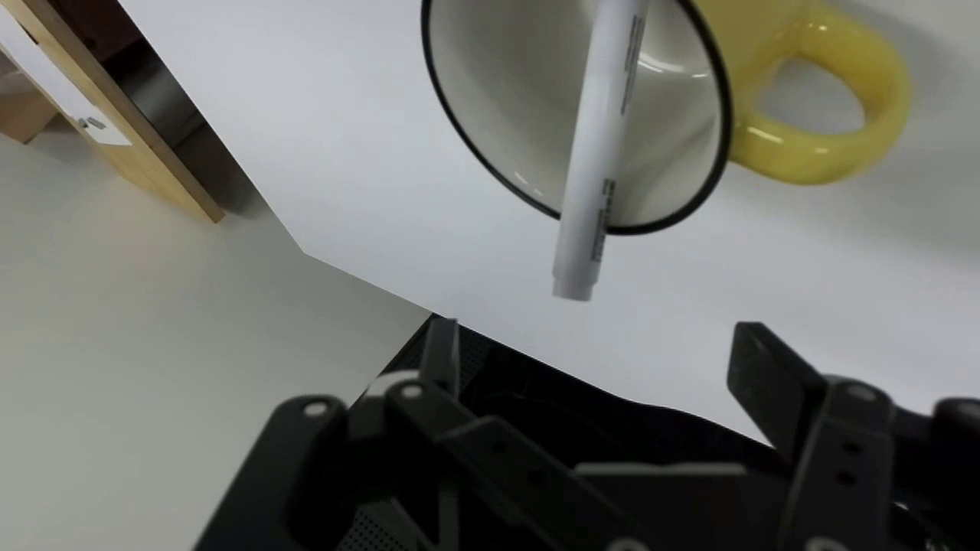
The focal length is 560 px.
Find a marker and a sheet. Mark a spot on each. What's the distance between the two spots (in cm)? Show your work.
Marker: pixel (601, 125), depth: about 17.4 cm
Sheet: pixel (70, 88), depth: about 107.8 cm
Offset across the image: about 90.2 cm
Depth offset = 107.8 - 17.4 = 90.4 cm
Straight-line distance = sqrt(offset across the image^2 + depth offset^2) = sqrt(90.2^2 + 90.4^2) = 127.7 cm
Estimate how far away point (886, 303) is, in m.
0.25
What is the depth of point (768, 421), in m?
0.14
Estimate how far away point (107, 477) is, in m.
0.93
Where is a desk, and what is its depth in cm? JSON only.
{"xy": [158, 168], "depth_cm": 113.7}
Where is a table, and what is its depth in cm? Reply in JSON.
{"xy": [337, 146], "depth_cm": 46.5}
